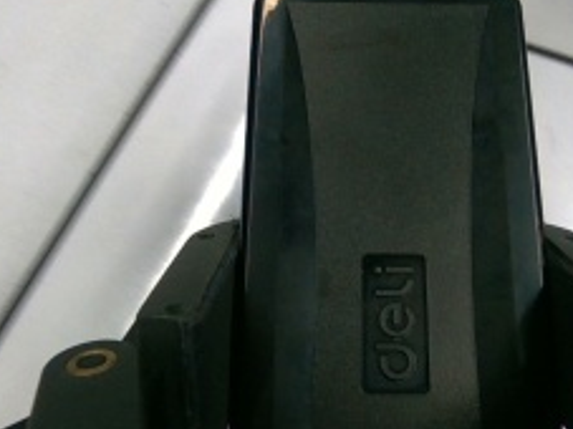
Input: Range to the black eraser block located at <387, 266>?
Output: Roughly 3.1in.
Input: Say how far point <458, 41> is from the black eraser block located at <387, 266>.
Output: Roughly 1.6in.
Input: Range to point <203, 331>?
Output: Roughly 2.7in.
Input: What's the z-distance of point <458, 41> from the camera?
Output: Roughly 3.5in.
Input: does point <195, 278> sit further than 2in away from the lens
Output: Yep.
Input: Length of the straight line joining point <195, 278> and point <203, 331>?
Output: Roughly 0.4in.
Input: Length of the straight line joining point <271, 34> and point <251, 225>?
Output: Roughly 1.3in.
